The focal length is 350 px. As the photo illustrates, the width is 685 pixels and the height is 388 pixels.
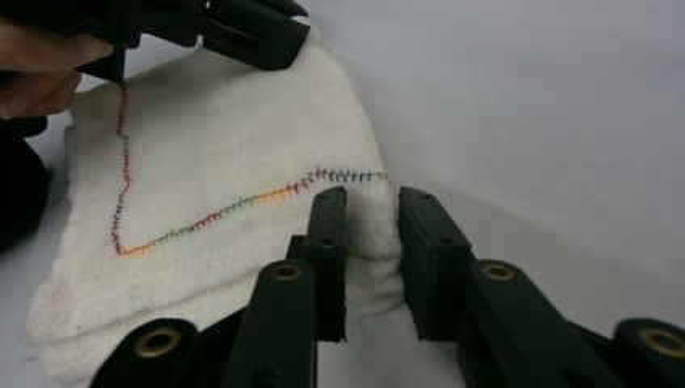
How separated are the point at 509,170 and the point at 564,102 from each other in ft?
0.103

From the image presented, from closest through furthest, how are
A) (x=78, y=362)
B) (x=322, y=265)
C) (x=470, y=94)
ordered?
(x=322, y=265) → (x=78, y=362) → (x=470, y=94)

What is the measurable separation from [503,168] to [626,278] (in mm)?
44

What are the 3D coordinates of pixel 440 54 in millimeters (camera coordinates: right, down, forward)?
(41, -58, 145)

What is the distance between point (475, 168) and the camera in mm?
117

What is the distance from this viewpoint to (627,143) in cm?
10.4

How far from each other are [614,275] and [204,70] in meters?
0.176

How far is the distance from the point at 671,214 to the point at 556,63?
6.2 cm

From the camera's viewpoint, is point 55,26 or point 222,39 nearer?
point 55,26

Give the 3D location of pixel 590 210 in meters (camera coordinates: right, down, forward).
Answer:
(0.071, 0.005, 0.099)

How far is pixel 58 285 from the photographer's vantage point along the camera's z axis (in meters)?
0.115

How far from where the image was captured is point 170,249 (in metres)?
0.109

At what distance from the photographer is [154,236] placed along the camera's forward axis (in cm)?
11.6

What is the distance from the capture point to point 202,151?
135mm

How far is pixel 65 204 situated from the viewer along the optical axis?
0.602 ft

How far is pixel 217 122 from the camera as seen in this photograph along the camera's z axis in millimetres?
143

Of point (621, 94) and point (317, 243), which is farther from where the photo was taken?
point (621, 94)

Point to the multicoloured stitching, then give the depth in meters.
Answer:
(244, 201), 0.105 meters
